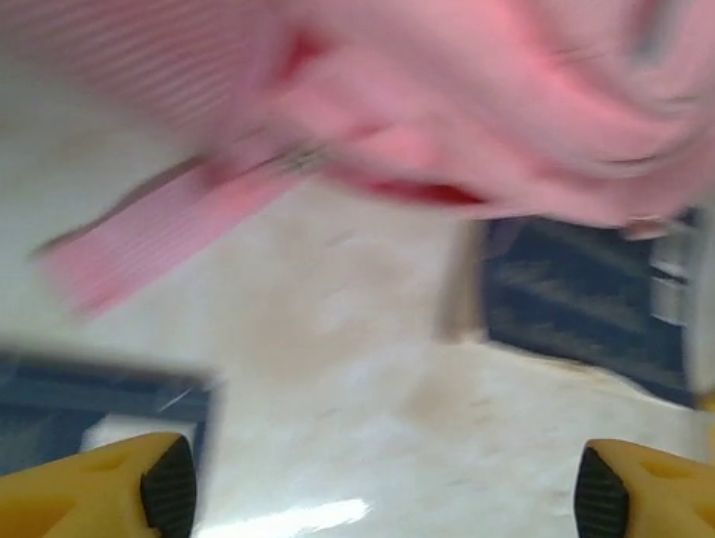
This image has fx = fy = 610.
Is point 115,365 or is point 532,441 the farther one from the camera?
Point 532,441

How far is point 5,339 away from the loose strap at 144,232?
53mm

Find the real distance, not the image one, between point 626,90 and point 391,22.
94mm

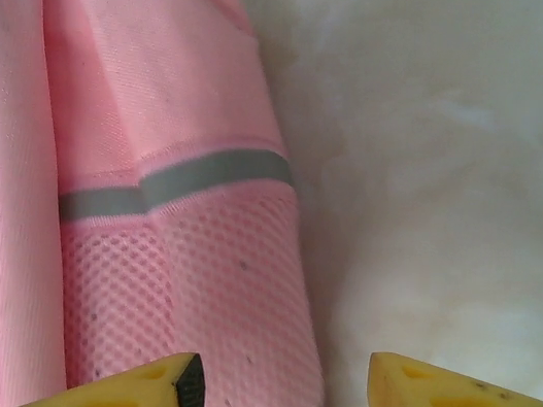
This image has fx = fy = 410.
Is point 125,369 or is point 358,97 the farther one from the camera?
Point 358,97

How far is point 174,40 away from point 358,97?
66mm

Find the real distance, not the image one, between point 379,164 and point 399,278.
40mm

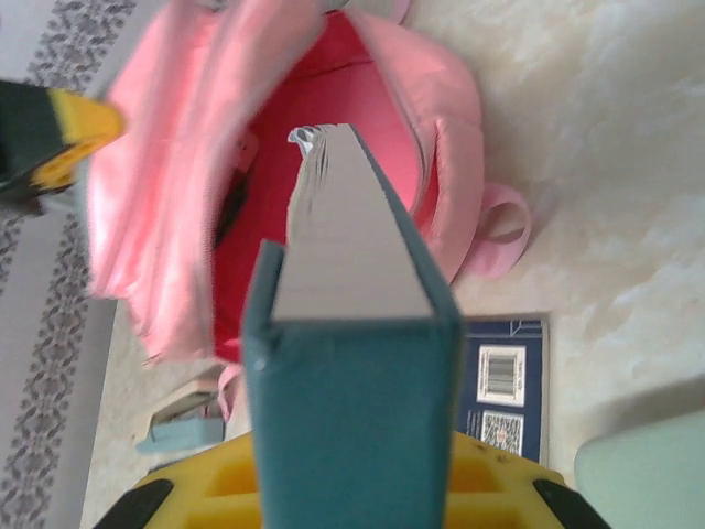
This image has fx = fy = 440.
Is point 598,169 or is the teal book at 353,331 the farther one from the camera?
Point 598,169

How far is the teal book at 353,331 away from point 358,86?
388mm

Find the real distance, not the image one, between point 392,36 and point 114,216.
227mm

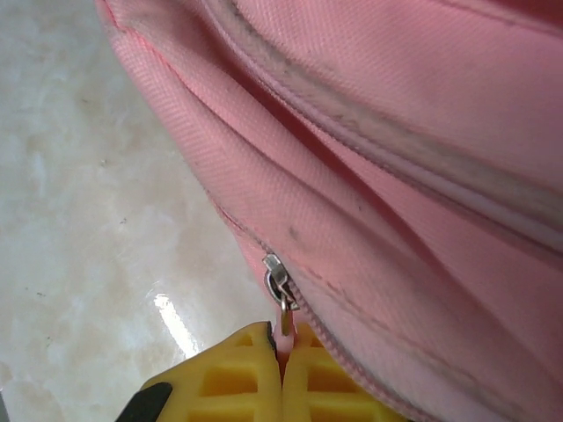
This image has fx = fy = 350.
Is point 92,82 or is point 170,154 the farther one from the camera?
Point 92,82

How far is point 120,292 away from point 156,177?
56mm

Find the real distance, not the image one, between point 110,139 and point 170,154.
38mm

